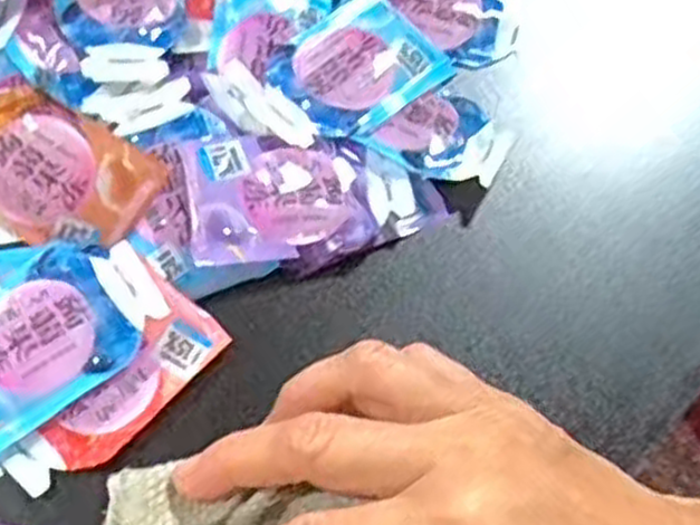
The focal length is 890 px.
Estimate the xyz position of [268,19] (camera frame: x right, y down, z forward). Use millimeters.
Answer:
(-30, -90, 331)

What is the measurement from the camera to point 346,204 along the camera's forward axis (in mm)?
309

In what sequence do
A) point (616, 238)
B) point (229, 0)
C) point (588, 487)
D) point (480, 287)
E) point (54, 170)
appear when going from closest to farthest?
point (588, 487)
point (54, 170)
point (229, 0)
point (616, 238)
point (480, 287)

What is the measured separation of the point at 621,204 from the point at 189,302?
0.858m

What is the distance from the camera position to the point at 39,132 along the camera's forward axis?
0.989 feet

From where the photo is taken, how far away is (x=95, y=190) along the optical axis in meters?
0.300

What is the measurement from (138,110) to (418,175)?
0.335 ft

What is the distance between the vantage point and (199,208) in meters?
0.299

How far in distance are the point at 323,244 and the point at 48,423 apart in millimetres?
108

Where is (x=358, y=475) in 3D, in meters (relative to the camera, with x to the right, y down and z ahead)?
(0.002, 0.058, 0.240)

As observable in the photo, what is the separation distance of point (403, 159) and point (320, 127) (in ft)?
0.103

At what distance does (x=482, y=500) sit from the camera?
0.745ft

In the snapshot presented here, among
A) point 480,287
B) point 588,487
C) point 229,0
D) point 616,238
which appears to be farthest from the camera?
point 480,287

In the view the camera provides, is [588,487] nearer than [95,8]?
Yes

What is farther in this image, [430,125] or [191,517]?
[430,125]

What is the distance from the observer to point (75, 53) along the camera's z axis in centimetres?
31.4

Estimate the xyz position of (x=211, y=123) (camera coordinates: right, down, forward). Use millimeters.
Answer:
(-49, -49, 315)

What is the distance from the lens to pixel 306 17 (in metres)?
0.340

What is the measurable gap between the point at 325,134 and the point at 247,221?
4.4 centimetres

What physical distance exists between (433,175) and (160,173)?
0.097m

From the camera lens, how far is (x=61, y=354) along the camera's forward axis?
10.97 inches

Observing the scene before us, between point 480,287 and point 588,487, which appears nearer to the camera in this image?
point 588,487

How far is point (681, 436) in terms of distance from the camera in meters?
1.069
